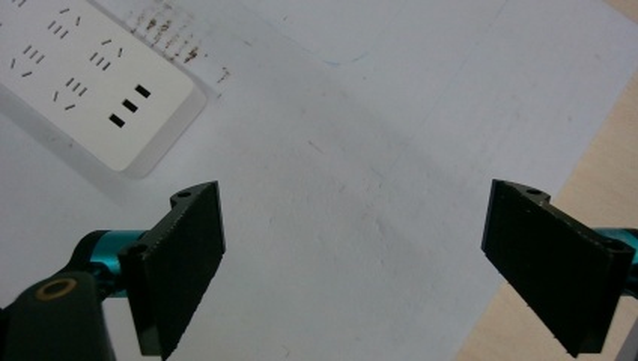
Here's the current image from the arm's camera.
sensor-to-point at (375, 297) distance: 24 cm
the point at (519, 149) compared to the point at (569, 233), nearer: the point at (569, 233)
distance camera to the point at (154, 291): 7 cm
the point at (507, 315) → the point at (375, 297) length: 10 cm
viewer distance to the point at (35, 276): 24 cm
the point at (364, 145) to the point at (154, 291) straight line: 21 cm
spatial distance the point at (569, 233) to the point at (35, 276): 32 cm
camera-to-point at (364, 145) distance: 26 cm
